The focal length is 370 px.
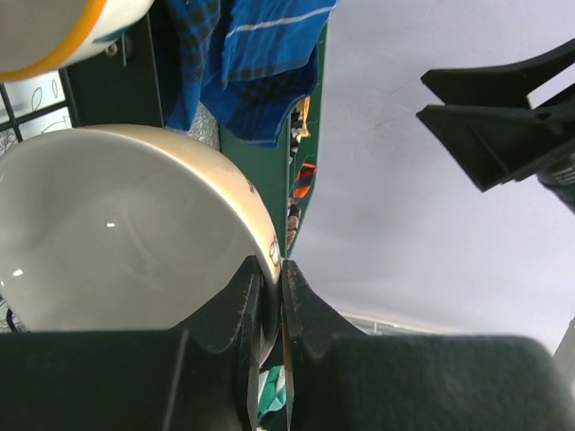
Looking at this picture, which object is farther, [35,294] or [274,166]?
[274,166]

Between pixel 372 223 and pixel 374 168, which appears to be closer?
pixel 374 168

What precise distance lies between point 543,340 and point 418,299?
26.0 cm

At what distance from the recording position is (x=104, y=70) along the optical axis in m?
0.163

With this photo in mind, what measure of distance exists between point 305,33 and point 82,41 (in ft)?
0.665

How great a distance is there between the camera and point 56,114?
195 mm

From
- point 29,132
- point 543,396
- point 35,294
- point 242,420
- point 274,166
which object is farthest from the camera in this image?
point 274,166

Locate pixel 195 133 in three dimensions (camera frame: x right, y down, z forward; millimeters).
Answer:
(-90, -81, 362)

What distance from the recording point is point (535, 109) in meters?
0.266

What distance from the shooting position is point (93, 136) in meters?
0.108

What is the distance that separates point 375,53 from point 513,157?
1.083 ft

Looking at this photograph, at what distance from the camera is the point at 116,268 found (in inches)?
6.50

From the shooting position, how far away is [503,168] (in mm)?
286

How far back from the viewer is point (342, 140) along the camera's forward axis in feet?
2.072

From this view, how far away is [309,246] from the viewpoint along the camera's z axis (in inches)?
30.28

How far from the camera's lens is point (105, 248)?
0.162 metres

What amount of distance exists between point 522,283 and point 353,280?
31.2 cm

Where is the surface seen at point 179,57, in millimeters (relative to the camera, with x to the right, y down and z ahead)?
(-61, -89, 208)

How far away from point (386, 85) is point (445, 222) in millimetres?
264

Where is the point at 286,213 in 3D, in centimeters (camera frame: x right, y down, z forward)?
(-0.1, -0.2, 44.0)

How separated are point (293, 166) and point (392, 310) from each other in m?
0.444

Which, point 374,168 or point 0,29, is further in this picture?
point 374,168

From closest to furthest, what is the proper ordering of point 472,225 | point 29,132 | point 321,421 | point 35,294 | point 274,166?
point 321,421 → point 35,294 → point 29,132 → point 274,166 → point 472,225
